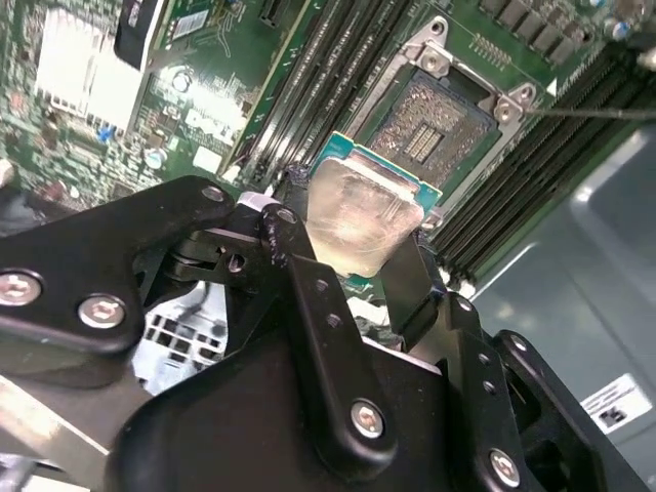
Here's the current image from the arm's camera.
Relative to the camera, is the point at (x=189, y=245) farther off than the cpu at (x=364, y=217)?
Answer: no
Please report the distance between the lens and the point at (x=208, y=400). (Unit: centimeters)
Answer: about 5.9 centimeters
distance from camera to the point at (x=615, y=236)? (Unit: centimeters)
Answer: about 19.8 centimeters
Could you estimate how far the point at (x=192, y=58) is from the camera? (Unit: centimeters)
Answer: about 19.3 centimeters
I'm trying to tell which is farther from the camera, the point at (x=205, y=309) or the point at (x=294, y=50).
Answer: the point at (x=205, y=309)
